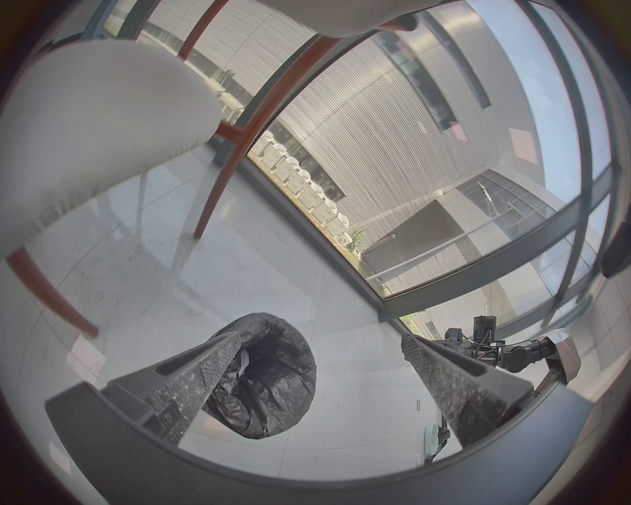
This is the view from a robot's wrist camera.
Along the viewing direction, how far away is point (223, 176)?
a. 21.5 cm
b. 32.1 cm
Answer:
b.
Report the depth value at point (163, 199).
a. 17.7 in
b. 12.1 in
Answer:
a.
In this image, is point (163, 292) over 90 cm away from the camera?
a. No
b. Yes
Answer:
a.
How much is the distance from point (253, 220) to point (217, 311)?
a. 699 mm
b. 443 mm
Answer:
b.
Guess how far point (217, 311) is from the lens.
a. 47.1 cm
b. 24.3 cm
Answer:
a.
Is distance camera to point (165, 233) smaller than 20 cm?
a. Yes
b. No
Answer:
b.
